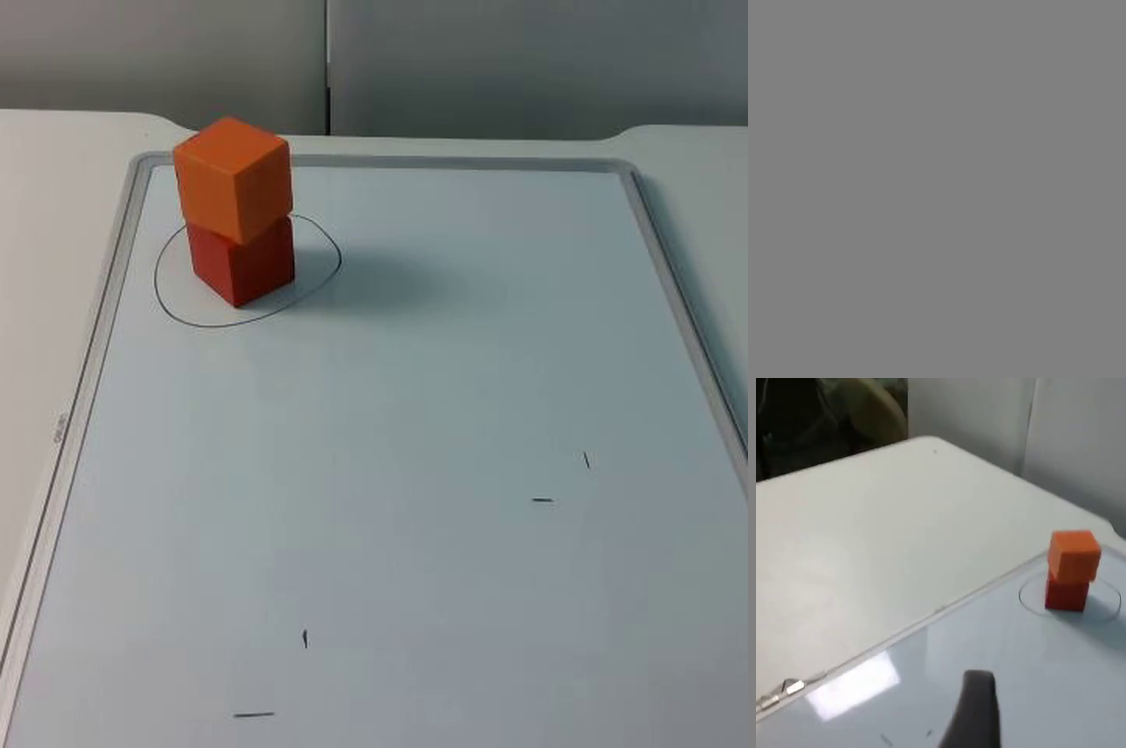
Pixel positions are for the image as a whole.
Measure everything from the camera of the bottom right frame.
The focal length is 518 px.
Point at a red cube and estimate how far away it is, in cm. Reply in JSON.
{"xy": [1066, 594], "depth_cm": 65.7}
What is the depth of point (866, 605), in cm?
68.4
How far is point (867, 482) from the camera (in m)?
0.973
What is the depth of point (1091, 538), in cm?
63.7
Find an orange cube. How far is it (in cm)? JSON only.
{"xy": [1073, 554], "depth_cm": 61.6}
